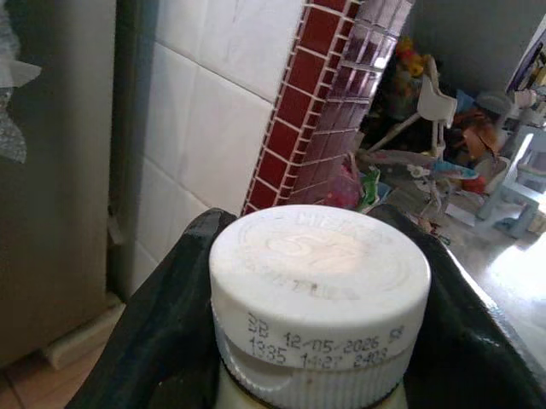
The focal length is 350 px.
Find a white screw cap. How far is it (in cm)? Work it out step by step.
Pixel: (319, 281)
Edge pixels: (212, 307), (425, 307)
Span in the image = 425 − 212 = 213 px
Actual span ≈ 3.6 cm
Distance = focal length × actual span ÷ span in the image = 350 × 3.6 ÷ 213 = 5.9 cm
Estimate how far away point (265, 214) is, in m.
0.077
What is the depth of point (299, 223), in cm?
7.4
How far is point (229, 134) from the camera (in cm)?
55.8
